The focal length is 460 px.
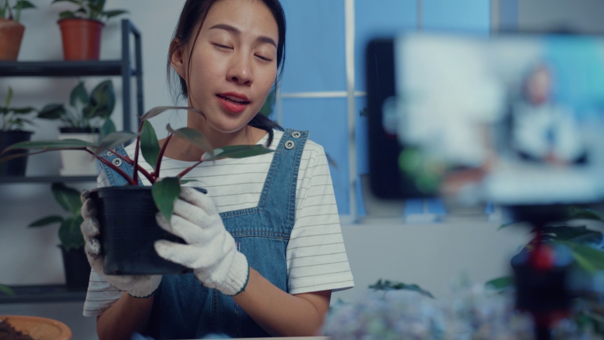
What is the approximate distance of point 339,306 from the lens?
0.38 metres

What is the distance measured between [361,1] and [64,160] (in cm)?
163

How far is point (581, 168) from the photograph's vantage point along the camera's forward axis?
233 mm

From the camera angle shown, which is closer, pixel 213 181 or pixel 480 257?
pixel 213 181

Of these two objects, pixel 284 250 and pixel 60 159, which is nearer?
pixel 284 250

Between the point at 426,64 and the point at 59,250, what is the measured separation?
216cm

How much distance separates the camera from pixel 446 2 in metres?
2.42

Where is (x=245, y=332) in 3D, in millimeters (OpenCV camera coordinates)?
(-103, 296, 829)

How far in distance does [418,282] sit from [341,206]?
0.55m

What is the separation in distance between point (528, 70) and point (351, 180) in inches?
84.8

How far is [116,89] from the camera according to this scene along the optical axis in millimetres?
2043

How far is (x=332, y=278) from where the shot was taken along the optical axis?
0.84 m

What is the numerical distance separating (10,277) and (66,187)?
525mm

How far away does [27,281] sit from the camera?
6.55 feet

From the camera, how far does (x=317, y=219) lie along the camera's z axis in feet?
2.93

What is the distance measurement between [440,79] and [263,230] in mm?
681

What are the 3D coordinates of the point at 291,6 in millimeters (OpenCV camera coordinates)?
(-54, -847, 2382)

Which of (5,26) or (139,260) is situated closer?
(139,260)

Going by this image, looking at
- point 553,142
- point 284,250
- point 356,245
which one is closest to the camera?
point 553,142

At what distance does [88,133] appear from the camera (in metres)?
1.83

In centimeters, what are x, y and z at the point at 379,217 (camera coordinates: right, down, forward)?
(37, 23, 219)

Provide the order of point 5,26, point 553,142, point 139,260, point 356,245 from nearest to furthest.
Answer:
point 553,142 → point 139,260 → point 5,26 → point 356,245

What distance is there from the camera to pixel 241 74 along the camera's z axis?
30.6 inches
